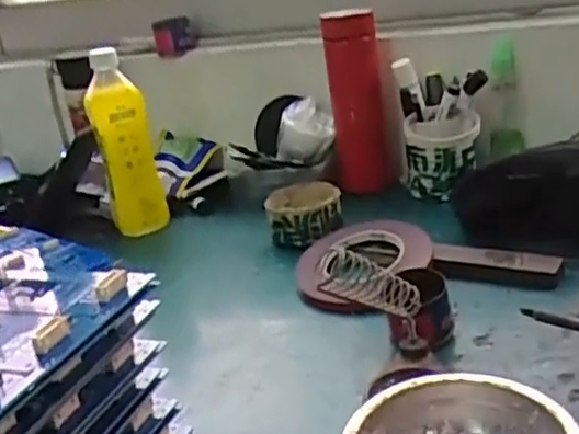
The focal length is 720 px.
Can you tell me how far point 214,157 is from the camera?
3.220 feet

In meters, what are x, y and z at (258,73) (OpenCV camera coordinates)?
(-0.038, -0.176, 0.885)

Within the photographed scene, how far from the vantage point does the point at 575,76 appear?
75.4cm

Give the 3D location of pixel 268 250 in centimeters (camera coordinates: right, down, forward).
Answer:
(-2.3, 3.6, 77.4)

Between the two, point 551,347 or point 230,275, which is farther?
point 230,275

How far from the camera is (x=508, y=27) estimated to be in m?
0.721

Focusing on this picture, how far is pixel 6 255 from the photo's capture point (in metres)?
0.789

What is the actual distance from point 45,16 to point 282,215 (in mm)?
533

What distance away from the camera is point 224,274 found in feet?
2.568

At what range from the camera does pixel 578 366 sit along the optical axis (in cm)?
50.0

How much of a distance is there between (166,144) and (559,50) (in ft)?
1.686

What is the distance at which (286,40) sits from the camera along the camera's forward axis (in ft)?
2.676

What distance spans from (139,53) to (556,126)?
0.553m

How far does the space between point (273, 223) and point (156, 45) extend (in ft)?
1.135

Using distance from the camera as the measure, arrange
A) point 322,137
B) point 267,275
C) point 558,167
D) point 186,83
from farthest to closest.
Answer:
point 186,83 → point 322,137 → point 267,275 → point 558,167

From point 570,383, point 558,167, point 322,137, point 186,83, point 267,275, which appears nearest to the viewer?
point 570,383

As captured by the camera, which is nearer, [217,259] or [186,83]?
[217,259]

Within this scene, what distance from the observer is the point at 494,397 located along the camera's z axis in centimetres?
43.6

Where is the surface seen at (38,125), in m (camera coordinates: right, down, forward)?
(-0.351, -0.129, 1.031)

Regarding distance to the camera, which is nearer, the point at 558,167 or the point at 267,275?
the point at 558,167

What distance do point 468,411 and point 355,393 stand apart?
108 mm

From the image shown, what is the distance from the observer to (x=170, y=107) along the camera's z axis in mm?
1034

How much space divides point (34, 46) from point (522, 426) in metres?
0.929
